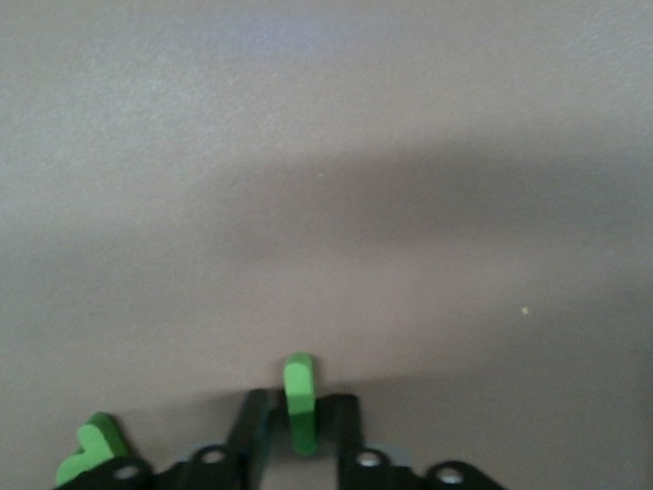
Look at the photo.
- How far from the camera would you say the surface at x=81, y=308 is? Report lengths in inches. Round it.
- around 6 in
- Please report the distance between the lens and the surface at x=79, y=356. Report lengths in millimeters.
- around 160 mm
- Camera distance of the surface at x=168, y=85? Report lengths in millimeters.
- around 142 mm
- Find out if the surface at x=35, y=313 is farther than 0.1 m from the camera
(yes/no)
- yes
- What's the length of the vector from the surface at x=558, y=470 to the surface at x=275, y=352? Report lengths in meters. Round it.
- around 0.10 m
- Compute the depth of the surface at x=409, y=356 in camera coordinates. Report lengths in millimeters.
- around 153 mm
